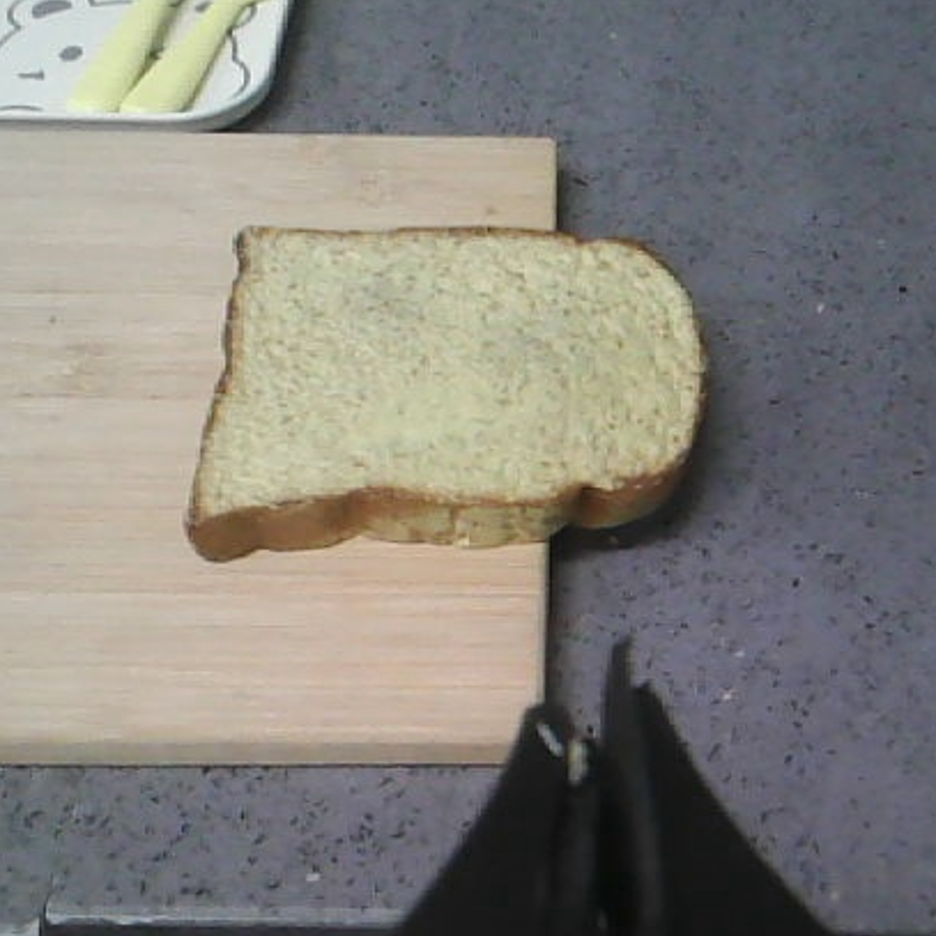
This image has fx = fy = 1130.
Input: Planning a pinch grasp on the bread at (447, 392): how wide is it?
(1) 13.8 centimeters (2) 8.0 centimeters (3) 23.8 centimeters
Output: 1
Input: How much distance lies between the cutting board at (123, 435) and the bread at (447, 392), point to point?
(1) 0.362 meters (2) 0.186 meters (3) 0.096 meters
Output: 3
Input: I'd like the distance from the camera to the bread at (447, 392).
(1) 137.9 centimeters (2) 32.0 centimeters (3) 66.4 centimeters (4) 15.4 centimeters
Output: 2
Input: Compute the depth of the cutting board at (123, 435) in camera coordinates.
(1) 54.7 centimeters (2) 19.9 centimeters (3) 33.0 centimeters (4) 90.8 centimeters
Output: 3
